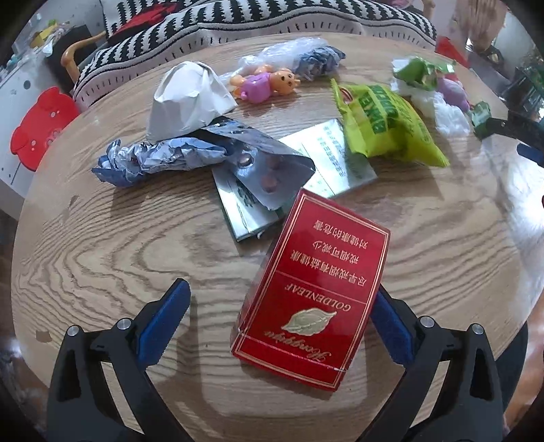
What is the direct line distance between the spot at pixel 278,301 and the spot at pixel 133,91 (centimetres)? Roughly is fine. Format: JSON
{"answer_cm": 38}

What is the direct line distance between the spot at pixel 240,45 and the spot at pixel 313,366 (centimetres)? Roughly is fine. Format: JSON
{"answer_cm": 41}

What is the direct line distance between the spot at pixel 275,309 and the spot at pixel 437,216 (centimetres)? Roughly is fine. Format: JSON
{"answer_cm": 14}

